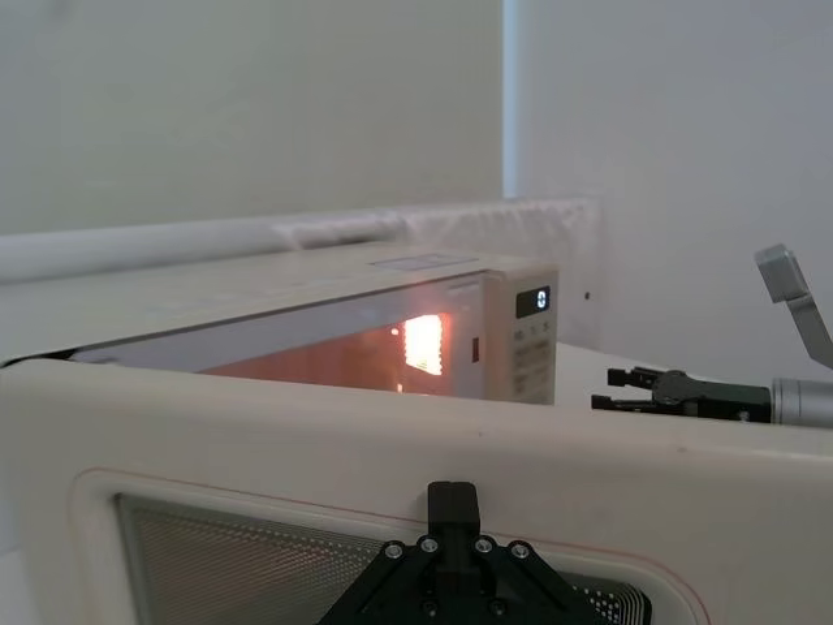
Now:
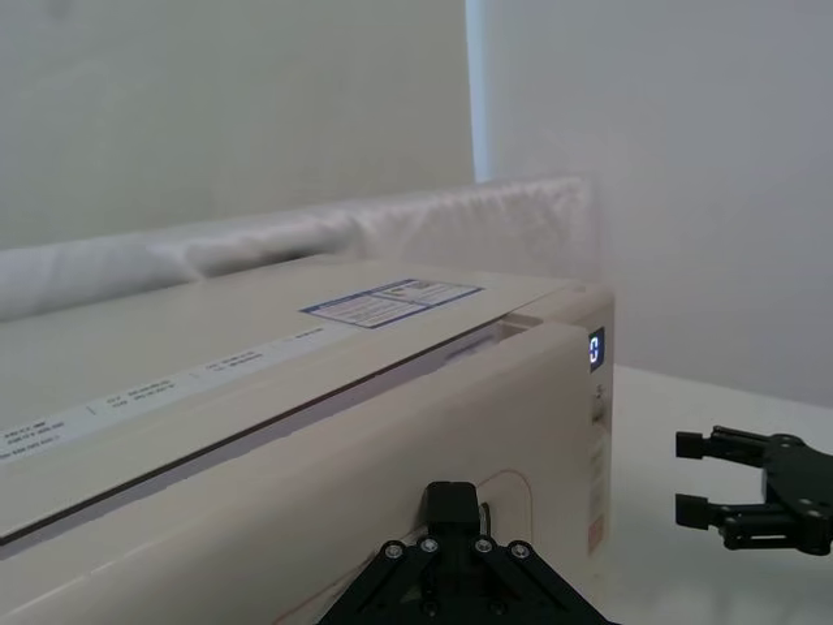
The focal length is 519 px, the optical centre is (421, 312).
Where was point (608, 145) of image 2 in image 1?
[613, 174]
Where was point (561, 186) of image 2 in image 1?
[571, 205]
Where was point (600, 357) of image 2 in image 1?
[546, 305]
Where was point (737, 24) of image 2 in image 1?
[717, 83]
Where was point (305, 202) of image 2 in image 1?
[367, 206]
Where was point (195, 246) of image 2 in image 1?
[298, 228]
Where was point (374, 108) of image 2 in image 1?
[424, 137]
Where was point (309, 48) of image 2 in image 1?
[378, 93]
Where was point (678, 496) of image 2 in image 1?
[593, 396]
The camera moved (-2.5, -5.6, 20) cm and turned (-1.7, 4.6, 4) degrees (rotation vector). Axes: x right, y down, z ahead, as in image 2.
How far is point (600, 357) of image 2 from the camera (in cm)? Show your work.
Same point in image 1: (546, 305)
Lens distortion: small
Corrected for the turn = (546, 305) rotated by (1.7, -4.6, -4) degrees = (501, 283)
Parallax in x = 501 - 600 = -99 px
Pixels from centre = 501 - 421 = 80 px
Depth = (focal length * move right - pixels from centre * move ahead) / parallax = (519 * (-2.5) - 80 * 20) / (-99) = (-1297.5 - 1600) / (-99) = -2897.5 / (-99) = 29.3 cm
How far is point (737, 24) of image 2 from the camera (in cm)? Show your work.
Same point in image 1: (717, 83)
Lens distortion: small
Corrected for the turn = (717, 83) rotated by (1.7, -4.6, -4) degrees = (651, 56)
Parallax in x = 651 - 737 = -86 px
Pixels from centre = 651 - 421 = 230 px
Depth = (focal length * move right - pixels from centre * move ahead) / parallax = (519 * (-2.5) - 230 * 20) / (-86) = (-1297.5 - 4600) / (-86) = -5897.5 / (-86) = 68.6 cm
